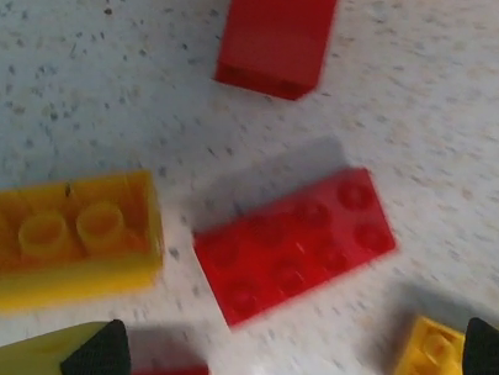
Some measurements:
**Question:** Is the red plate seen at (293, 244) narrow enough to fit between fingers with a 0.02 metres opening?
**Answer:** no

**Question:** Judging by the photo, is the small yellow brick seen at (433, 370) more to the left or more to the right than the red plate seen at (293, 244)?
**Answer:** right

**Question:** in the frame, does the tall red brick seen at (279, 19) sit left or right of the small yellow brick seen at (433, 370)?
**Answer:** left

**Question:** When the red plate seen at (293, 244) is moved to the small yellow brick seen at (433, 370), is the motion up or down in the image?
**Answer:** down

